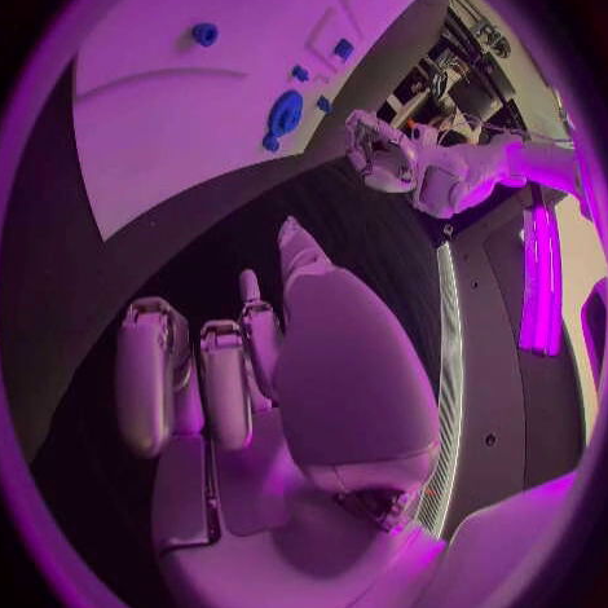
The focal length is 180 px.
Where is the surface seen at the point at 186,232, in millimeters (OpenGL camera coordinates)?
(-190, 94, -239)

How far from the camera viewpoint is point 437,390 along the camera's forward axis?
112.8 cm

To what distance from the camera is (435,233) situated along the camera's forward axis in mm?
2134

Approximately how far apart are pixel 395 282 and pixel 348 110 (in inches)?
42.33

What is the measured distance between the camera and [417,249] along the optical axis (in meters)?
1.675

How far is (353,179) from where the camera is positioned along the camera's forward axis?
1.439 meters

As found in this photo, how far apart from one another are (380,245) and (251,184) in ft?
3.986

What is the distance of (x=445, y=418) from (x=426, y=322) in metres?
0.657

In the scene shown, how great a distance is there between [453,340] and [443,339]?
10.9 cm

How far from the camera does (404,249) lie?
148.5 centimetres

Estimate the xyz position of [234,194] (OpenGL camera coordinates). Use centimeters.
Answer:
(-12.7, 16.2, -28.5)

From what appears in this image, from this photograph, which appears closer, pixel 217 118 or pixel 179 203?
pixel 217 118

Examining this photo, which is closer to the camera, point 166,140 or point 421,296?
point 166,140

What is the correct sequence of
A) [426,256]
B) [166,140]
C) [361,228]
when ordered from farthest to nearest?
1. [426,256]
2. [361,228]
3. [166,140]

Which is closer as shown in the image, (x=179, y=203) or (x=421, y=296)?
(x=179, y=203)

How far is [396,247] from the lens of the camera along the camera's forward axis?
55.28 inches

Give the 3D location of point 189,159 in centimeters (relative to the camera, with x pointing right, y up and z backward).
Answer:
(-12.2, 12.4, -13.9)

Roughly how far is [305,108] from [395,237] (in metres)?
1.509

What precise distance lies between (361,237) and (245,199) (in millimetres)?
1021

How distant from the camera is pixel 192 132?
118 millimetres

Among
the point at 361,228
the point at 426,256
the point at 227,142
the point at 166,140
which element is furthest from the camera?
the point at 426,256

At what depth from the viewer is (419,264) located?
1.586 m

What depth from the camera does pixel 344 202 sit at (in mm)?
1219
